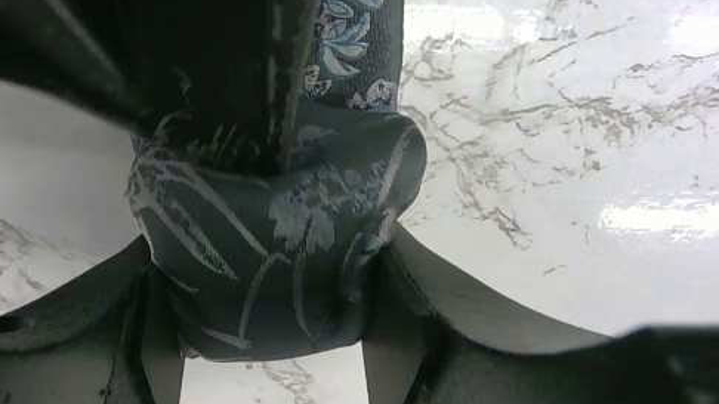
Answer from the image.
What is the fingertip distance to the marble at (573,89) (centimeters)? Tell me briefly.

Estimated at 8.2 cm.

